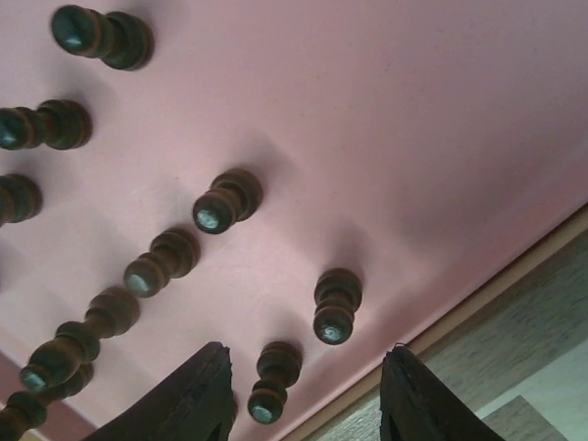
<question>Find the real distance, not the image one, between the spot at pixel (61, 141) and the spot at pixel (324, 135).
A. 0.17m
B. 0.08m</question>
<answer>B.</answer>
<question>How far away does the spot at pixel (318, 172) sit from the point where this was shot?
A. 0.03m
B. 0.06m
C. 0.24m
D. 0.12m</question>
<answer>D.</answer>
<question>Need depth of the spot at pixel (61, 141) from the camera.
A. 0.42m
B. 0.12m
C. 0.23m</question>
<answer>B.</answer>
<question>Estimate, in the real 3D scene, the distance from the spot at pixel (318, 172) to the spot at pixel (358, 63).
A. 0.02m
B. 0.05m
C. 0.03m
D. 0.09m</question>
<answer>C.</answer>
